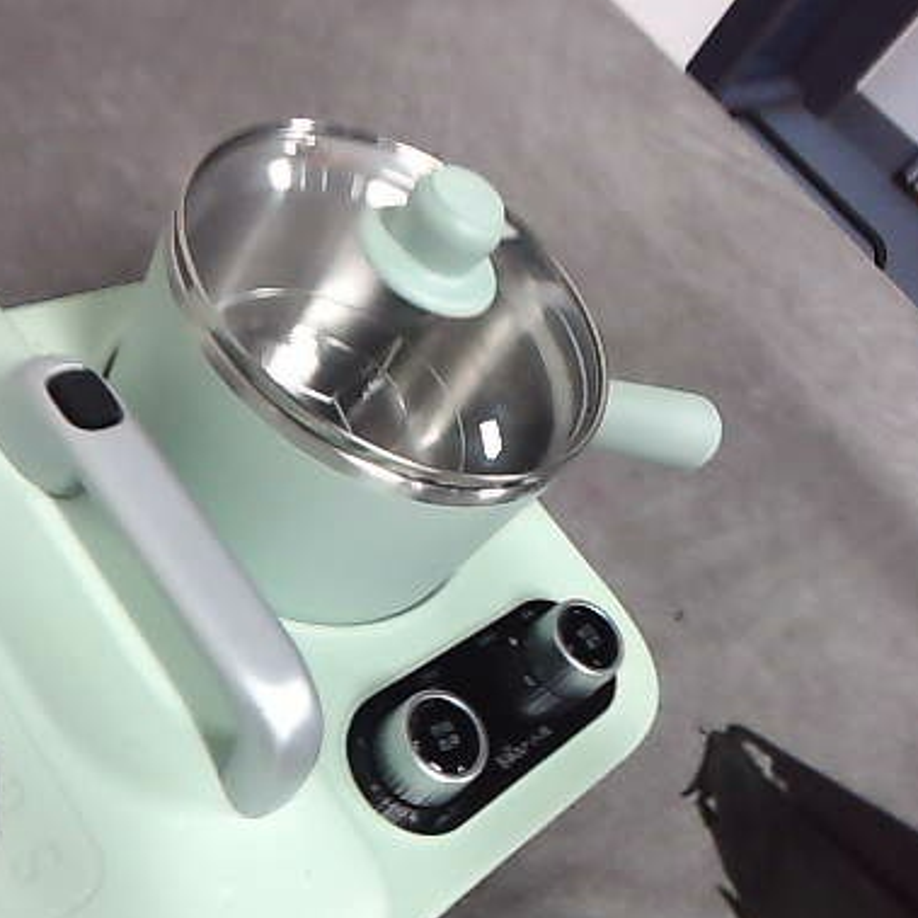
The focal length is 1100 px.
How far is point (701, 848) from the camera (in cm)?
47.3
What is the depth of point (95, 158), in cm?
56.0
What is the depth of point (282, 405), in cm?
30.9
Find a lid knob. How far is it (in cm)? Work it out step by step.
Position in the image: (427, 245)
Endpoints: (387, 282), (504, 213)
Span in the image = √((504 − 387)² + (282 − 213)²) = 136 px
Actual span ≈ 4.1 cm
Distance from the camera = focal length × actual span / span in the image = 1100 × 4.1 / 136 = 33.2 cm
